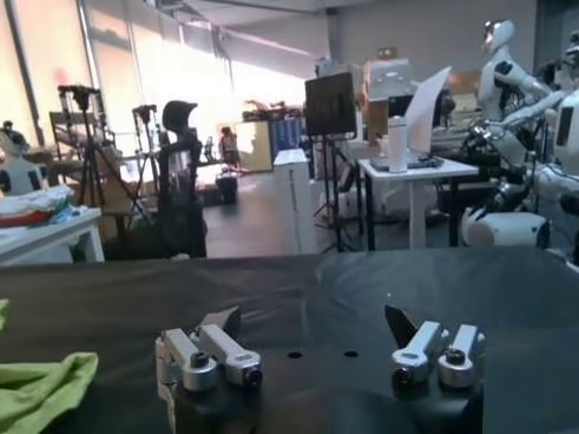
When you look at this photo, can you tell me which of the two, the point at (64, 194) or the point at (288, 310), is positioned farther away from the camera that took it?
point at (64, 194)

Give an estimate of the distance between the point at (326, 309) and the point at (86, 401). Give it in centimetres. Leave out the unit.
26.5

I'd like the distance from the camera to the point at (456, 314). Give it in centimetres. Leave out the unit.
42.8

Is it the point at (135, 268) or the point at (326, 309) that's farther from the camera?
point at (135, 268)

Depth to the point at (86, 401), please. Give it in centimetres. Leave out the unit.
34.9

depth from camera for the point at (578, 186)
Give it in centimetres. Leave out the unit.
136.5

